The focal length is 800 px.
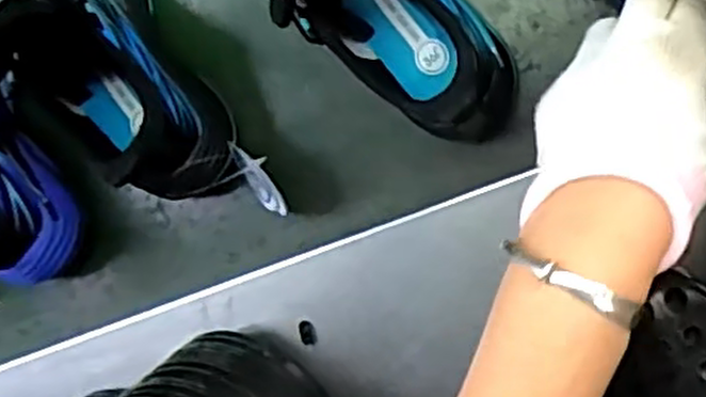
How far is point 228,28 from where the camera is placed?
524mm

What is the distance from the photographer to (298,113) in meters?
0.512

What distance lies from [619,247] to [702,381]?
78 mm

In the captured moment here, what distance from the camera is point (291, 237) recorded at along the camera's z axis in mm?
513

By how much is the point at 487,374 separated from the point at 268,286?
9.33 inches

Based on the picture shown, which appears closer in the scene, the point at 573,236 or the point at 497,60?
the point at 573,236

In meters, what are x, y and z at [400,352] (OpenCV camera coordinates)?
(0.029, 0.091, 0.483)

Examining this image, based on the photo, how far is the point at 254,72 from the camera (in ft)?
1.708

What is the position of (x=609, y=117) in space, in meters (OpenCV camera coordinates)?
(0.101, -0.032, 0.306)

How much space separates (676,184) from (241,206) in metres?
0.302

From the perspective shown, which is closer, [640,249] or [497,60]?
[640,249]

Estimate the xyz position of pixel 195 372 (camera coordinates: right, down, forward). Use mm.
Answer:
(-78, 88, 435)

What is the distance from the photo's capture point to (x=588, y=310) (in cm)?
27.1

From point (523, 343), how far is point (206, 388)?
202 mm

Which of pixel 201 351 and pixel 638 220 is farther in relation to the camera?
pixel 201 351

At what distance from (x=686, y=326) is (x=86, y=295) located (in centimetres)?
39.2

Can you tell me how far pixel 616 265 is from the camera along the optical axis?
0.909 ft

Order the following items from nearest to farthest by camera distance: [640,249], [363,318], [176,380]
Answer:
[640,249] → [176,380] → [363,318]

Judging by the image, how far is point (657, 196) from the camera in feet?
0.928

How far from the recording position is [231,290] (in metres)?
0.506

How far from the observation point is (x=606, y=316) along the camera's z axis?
0.896 ft

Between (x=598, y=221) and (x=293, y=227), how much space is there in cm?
26.2

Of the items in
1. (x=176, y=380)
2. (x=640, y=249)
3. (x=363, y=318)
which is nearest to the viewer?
(x=640, y=249)
